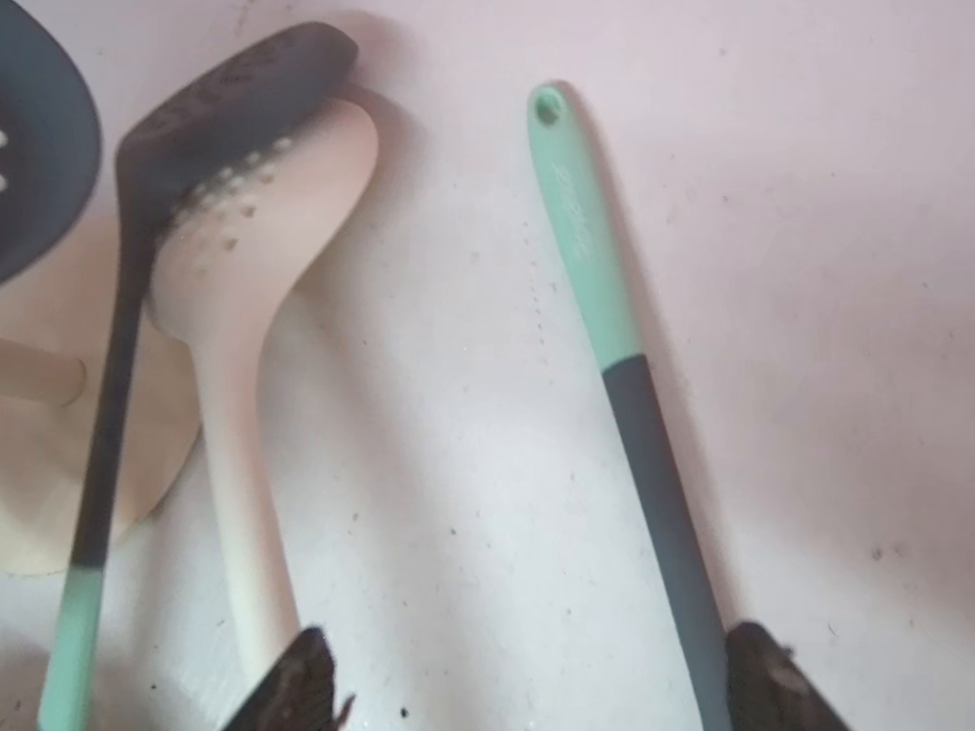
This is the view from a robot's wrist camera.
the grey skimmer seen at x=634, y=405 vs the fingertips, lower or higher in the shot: higher
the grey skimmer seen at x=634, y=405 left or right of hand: right
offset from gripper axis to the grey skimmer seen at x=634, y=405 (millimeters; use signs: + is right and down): 32, 34
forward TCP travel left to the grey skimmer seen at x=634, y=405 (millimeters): 106
